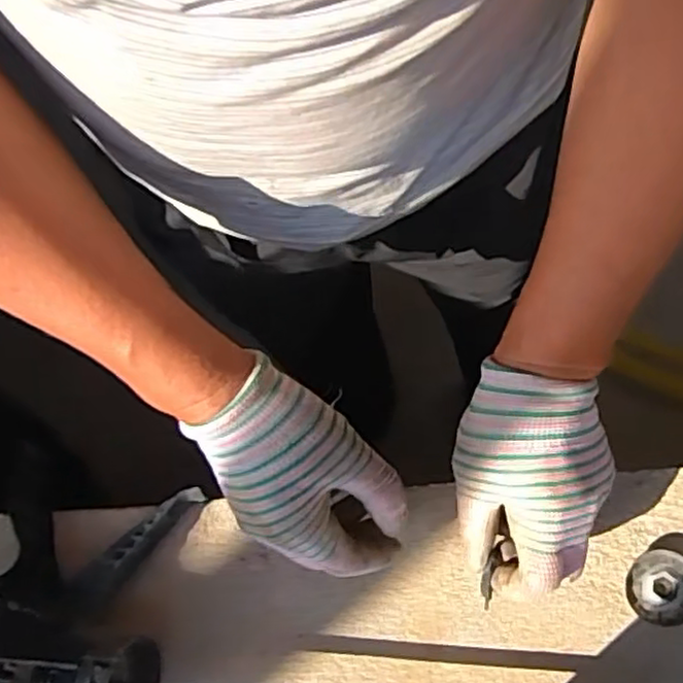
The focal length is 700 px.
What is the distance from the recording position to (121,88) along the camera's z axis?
322 millimetres

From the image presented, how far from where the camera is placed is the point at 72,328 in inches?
13.85

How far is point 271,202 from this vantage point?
0.407 m

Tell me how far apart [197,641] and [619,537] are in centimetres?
29.5

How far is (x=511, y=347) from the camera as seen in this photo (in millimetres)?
378

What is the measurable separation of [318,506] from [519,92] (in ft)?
0.888

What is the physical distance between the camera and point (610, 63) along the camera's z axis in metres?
0.301

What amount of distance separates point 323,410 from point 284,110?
5.94 inches

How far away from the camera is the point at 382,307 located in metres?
1.073

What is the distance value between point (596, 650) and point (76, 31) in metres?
0.423

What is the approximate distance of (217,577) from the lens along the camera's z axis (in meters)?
0.483

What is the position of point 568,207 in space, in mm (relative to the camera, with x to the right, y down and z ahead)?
(113, -63, 338)

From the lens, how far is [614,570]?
42.8 cm

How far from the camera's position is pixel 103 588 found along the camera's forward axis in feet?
1.562

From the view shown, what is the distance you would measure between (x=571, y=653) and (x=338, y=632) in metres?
0.156

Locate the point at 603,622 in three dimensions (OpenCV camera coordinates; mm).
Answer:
(173, 186, 416)

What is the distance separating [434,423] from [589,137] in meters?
0.806

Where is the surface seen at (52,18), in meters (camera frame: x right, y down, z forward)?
(-0.103, -0.117, 0.304)
